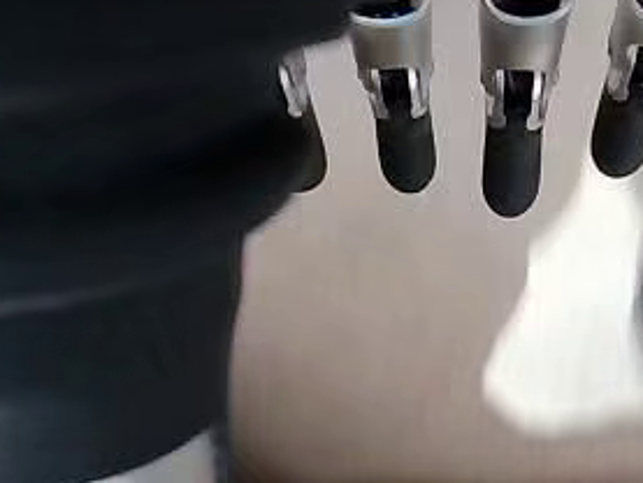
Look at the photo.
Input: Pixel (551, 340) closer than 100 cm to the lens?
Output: yes
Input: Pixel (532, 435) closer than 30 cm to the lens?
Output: no
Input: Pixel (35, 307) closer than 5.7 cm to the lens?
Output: no
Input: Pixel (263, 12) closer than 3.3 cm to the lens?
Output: no
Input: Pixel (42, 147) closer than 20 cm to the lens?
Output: yes
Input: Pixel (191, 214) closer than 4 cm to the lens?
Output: no
